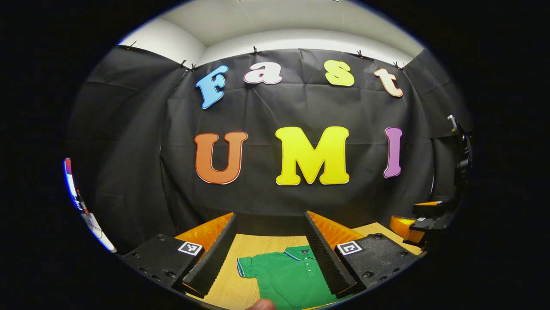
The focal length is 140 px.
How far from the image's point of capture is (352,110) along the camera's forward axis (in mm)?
644

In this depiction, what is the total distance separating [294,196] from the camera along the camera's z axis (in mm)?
622

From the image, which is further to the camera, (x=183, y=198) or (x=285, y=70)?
(x=285, y=70)

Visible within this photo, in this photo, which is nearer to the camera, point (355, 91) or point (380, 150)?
point (380, 150)

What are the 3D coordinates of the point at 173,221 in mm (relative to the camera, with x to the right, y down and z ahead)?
(-668, 483, 638)

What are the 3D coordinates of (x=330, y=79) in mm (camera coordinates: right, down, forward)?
(364, -561, 695)

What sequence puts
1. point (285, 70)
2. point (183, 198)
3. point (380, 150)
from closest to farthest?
point (380, 150)
point (183, 198)
point (285, 70)

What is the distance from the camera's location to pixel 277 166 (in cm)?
64.7

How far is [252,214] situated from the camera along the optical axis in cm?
62.9

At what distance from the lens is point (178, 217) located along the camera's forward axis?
64.6 centimetres

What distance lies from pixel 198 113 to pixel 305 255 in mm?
1065

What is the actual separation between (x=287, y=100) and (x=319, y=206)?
0.660 m

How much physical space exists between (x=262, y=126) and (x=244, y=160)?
0.707ft

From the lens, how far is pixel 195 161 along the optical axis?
0.692 meters

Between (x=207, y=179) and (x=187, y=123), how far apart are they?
17.40 inches

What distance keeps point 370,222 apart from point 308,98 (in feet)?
3.044

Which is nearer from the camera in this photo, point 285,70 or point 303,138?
point 303,138

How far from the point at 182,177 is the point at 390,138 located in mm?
1180

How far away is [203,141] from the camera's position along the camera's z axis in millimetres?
710

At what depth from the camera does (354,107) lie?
645 mm

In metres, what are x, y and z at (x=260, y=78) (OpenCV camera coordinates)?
(-0.086, -0.580, 0.752)

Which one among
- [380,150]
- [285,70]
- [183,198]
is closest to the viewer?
[380,150]

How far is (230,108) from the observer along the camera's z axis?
74.3 centimetres
